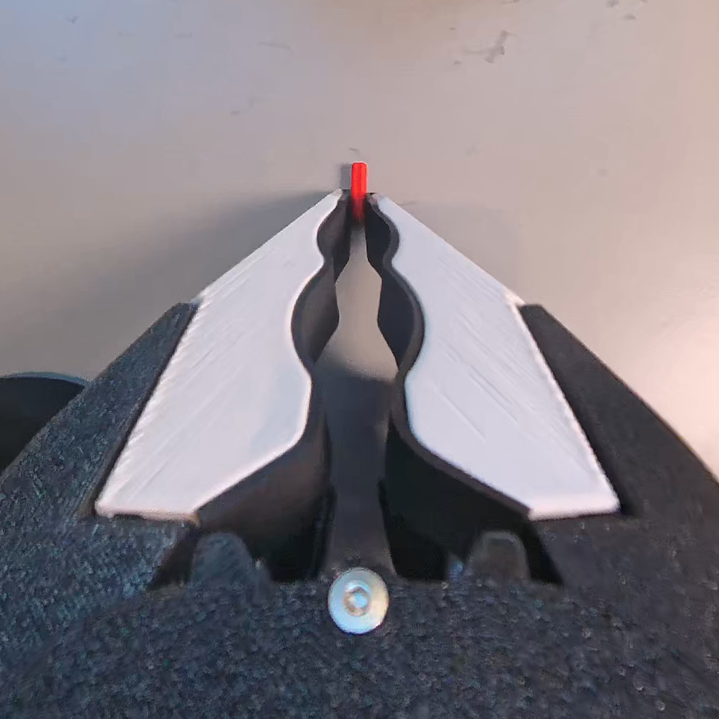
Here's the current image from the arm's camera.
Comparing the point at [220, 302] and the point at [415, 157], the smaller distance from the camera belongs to the point at [220, 302].
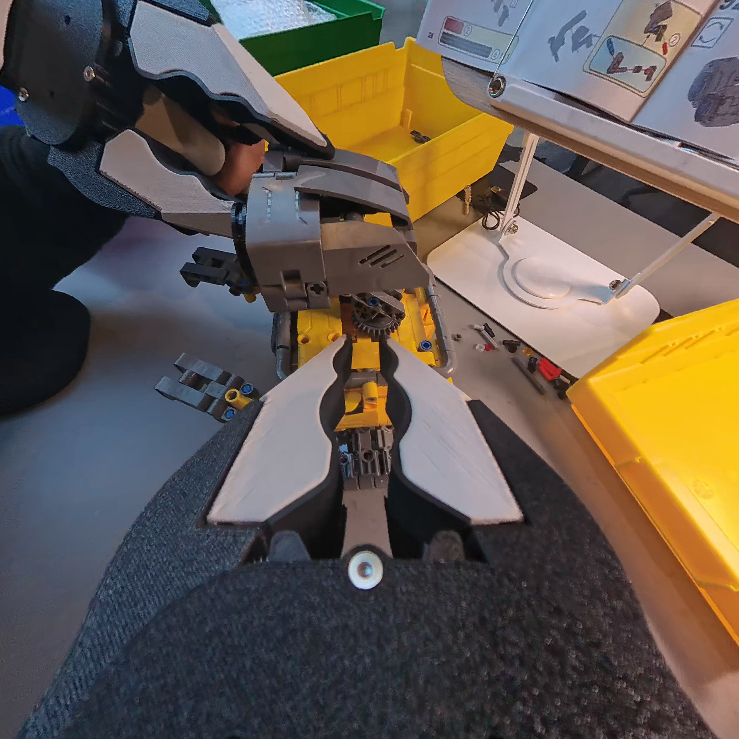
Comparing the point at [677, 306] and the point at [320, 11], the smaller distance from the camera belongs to the point at [677, 306].
